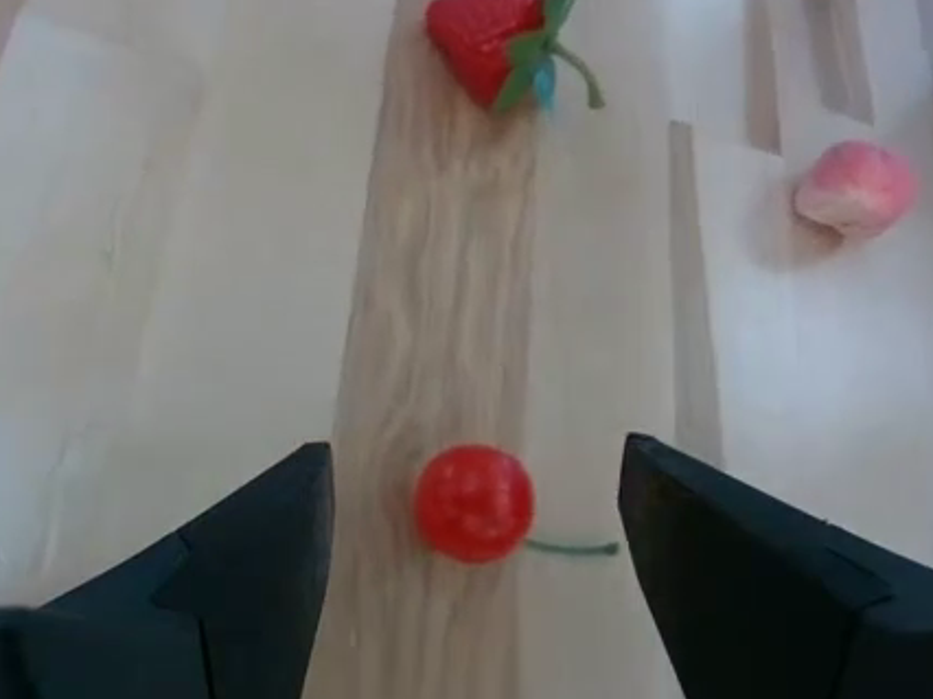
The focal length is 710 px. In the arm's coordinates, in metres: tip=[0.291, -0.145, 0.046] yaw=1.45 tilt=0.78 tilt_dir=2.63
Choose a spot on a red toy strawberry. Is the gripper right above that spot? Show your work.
Red toy strawberry: pixel (496, 23)
Where the gripper would land: (371, 513)
Error right in the picture ≈ 0.021 m
Error up in the picture ≈ 0.118 m
Picture right, in the arm's axes = (cos(yaw), sin(yaw)) = (cos(1.45), sin(1.45)) = (0.121, 0.993)
Picture up, in the arm's axes = (-sin(yaw), cos(yaw)) = (-0.993, 0.121)
Move = error right · picture right + error up · picture up = 0.021 · (0.121, 0.993) + 0.118 · (-0.993, 0.121) = (-0.115, 0.035) m
Target = tip + move = (0.291, -0.145) + (-0.115, 0.035) = (0.176, -0.110) m
Distance to move = √((-0.115)² + 0.035²) = 0.120 m
Lined up (within 0.02 m)? 0.120 ≥ 0.02, so no
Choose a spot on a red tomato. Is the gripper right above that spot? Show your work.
Red tomato: pixel (476, 483)
Where the gripper would land: (371, 513)
Error right in the picture ≈ 0.016 m
Error up in the picture ≈ 0.005 m
Picture right, in the arm's axes = (cos(yaw), sin(yaw)) = (cos(1.45), sin(1.45)) = (0.121, 0.993)
Picture up, in the arm's axes = (-sin(yaw), cos(yaw)) = (-0.993, 0.121)
Move = error right · picture right + error up · picture up = 0.016 · (0.121, 0.993) + 0.005 · (-0.993, 0.121) = (-0.003, 0.016) m
Target = tip + move = (0.291, -0.145) + (-0.003, 0.016) = (0.288, -0.129) m
Distance to move = √((-0.003)² + 0.016²) = 0.016 m
Lined up (within 0.02 m)? 0.016 < 0.02, so yes
